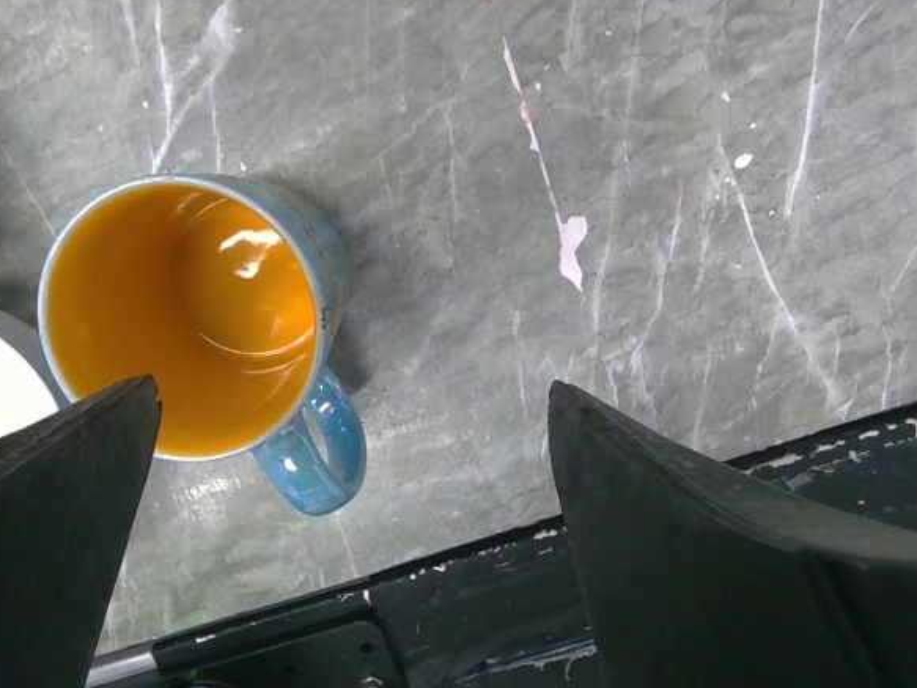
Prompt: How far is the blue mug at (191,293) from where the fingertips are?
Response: 172 mm

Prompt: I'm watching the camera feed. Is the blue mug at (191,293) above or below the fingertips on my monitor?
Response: above

